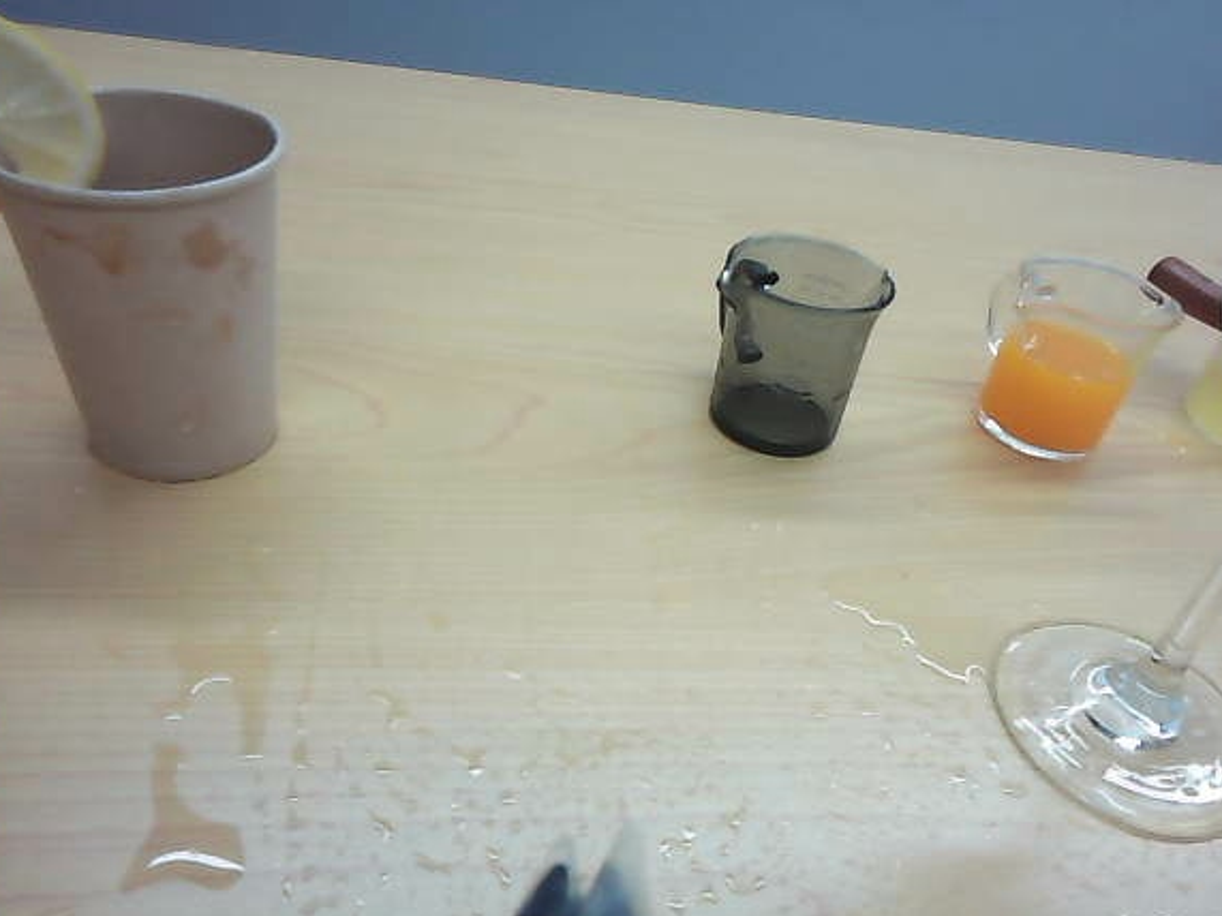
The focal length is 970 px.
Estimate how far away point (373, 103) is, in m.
0.562
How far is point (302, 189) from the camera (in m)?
0.460
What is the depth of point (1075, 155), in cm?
70.1
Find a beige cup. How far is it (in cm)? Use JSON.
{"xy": [155, 281], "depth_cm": 24.5}
